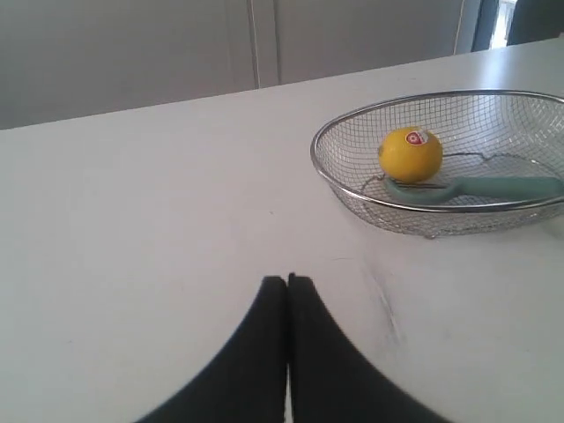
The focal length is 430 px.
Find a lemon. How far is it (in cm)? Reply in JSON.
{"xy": [410, 152], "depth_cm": 42.1}
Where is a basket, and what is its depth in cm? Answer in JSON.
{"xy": [496, 132], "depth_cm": 48.2}
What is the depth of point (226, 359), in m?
0.077
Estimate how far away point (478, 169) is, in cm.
45.6
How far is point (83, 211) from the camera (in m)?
0.466
